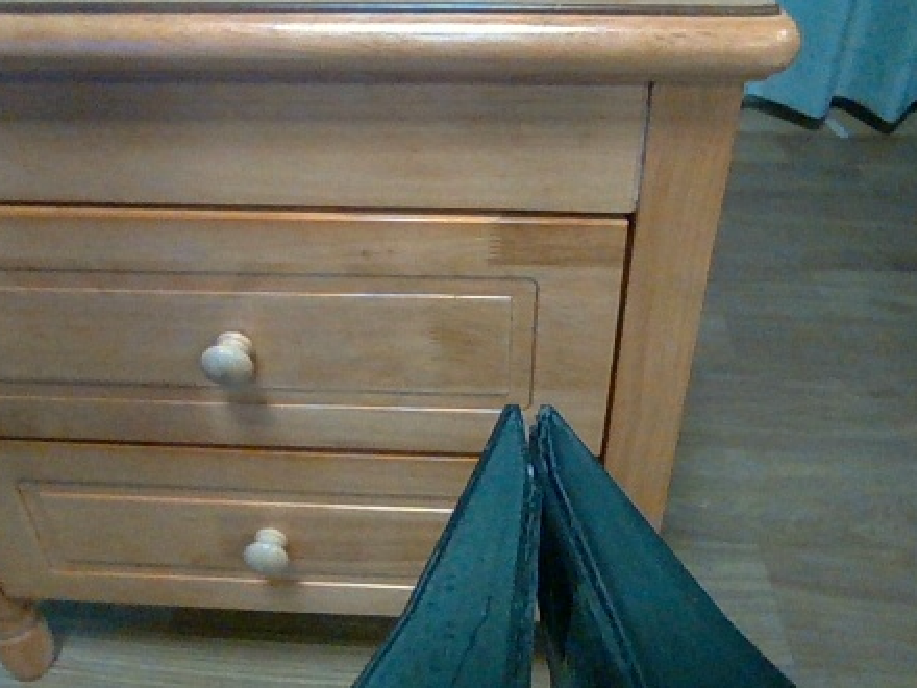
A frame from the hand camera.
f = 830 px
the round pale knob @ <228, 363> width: 24 mm.
